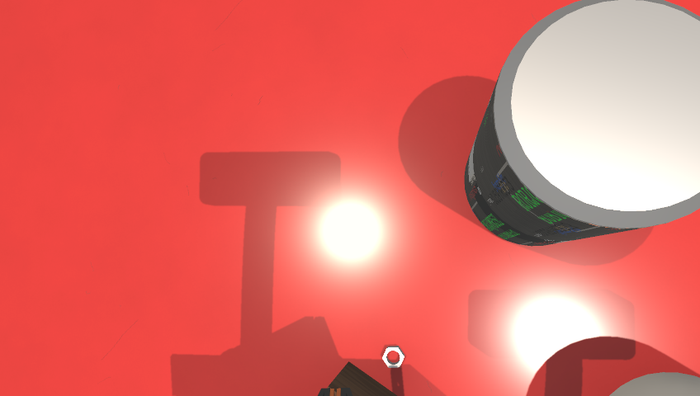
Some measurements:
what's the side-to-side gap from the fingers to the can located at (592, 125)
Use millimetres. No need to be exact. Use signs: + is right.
+69
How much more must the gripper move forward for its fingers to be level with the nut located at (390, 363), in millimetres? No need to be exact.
75
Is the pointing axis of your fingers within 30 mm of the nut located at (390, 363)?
no
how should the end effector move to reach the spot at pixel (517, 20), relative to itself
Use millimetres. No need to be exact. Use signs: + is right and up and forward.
[+93, +127, +142]
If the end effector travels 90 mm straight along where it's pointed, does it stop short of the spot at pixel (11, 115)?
yes
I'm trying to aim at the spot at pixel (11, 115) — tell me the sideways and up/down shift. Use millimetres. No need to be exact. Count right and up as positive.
[-211, +73]
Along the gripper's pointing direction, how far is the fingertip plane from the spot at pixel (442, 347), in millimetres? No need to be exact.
78
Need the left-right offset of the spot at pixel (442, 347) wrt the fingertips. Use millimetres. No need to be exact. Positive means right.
+50
